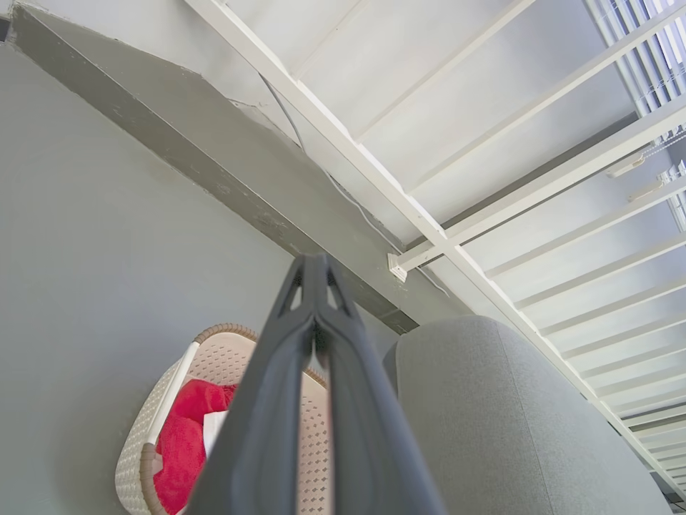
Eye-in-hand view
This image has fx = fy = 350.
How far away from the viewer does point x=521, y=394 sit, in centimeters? 59.9 cm
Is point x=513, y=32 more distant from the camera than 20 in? Yep
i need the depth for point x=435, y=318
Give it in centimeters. 111.9 cm
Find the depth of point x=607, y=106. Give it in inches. 38.0 in
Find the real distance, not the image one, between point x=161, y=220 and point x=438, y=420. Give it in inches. 23.2 in
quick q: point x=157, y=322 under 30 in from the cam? Yep
